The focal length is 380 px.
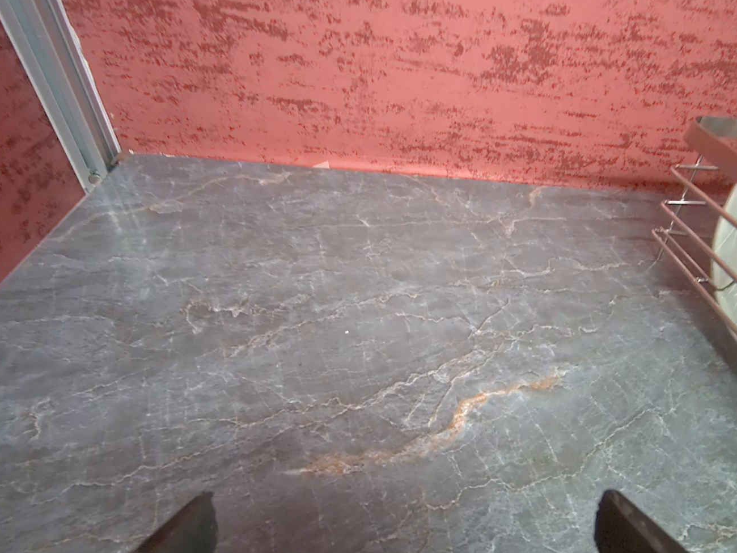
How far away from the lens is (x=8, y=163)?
36.0cm

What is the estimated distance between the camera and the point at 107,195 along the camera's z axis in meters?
0.366

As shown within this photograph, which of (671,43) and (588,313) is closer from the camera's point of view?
(588,313)

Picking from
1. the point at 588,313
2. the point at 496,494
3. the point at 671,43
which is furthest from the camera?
the point at 671,43

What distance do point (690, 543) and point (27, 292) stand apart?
418mm

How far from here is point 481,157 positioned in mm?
442

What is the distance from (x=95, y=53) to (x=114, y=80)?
0.023 m

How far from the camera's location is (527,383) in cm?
23.4

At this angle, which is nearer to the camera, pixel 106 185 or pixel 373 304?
pixel 373 304

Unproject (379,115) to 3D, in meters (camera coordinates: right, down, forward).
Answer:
(0.015, -0.159, 0.418)

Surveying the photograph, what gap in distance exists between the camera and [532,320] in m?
0.273

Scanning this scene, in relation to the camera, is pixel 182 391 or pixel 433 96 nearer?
pixel 182 391

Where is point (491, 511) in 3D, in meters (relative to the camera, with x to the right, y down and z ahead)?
(0.061, 0.108, 0.178)

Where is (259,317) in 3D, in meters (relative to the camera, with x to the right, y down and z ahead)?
(-0.072, 0.027, 0.267)

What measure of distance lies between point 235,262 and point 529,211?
28.3cm

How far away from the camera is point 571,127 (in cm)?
41.3

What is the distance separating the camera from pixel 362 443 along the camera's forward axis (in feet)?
0.662

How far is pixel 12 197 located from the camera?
1.192ft

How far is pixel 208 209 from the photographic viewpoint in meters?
0.358

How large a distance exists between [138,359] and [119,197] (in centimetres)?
18.5

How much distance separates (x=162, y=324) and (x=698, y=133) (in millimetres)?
391

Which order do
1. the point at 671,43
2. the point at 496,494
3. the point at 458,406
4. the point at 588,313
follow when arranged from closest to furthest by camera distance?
the point at 496,494 → the point at 458,406 → the point at 588,313 → the point at 671,43

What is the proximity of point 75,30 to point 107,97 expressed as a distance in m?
0.053
